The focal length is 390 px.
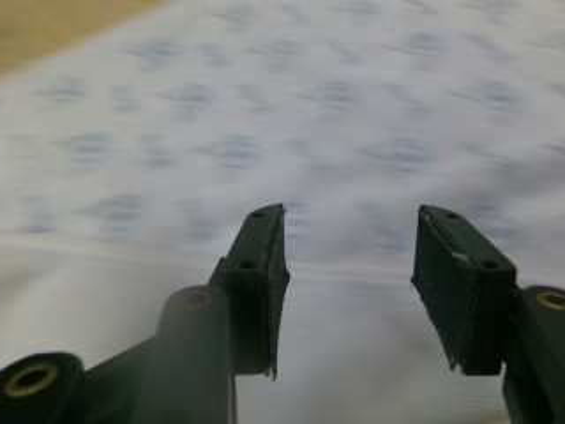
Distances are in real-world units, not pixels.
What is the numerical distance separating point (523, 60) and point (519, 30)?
0.025 meters

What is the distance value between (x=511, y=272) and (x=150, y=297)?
0.148 m

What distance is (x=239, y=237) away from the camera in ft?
0.294

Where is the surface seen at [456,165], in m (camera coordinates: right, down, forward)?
(0.084, -0.023, 0.179)

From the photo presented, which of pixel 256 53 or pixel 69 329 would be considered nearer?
pixel 69 329

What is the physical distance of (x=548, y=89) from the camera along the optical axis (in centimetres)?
19.0

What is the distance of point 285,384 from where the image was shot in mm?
147

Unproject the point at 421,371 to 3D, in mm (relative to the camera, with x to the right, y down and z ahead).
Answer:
(52, 60, 140)

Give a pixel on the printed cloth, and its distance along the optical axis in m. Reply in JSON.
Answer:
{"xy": [341, 106], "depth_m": 0.206}

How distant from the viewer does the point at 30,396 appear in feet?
0.184

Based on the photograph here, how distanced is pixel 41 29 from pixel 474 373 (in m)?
0.325

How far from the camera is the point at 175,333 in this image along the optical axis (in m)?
0.065

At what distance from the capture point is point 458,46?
0.213 meters

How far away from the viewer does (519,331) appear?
0.205 feet

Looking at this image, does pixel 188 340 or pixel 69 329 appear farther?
pixel 69 329

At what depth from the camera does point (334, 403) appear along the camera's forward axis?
141mm

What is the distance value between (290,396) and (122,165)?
5.68 inches

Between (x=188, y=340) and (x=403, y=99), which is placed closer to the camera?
(x=188, y=340)
